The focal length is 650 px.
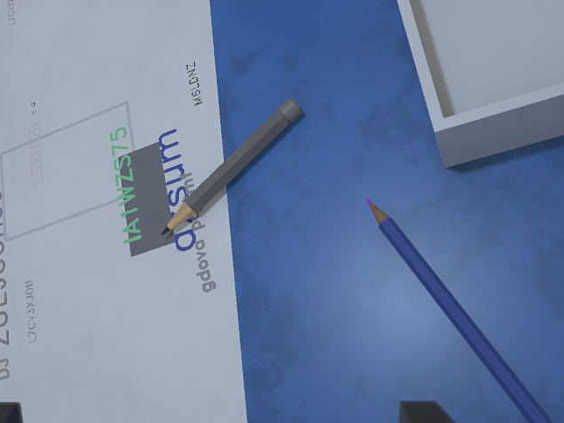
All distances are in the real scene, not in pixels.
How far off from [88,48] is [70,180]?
84mm

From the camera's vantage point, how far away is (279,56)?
0.34m

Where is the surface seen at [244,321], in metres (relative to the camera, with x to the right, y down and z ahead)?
(-0.017, 0.051, 0.299)

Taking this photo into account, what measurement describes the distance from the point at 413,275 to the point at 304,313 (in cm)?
5.1

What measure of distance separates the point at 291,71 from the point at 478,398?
0.584 feet

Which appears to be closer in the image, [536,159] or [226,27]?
[536,159]

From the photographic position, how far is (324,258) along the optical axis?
0.29m

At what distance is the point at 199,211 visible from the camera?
1.065 feet

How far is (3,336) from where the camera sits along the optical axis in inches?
13.41

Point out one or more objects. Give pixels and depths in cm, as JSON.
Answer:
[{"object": "pencil", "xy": [461, 320], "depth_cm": 26.2}]

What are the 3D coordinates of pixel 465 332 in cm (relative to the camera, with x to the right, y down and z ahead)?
(7.3, 4.8, 26.0)

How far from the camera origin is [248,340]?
0.968 ft

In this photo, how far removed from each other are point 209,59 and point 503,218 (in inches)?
6.89

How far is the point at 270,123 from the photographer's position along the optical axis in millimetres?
315

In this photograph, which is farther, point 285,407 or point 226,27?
point 226,27

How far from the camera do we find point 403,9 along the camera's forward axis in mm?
276

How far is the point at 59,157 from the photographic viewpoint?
365mm
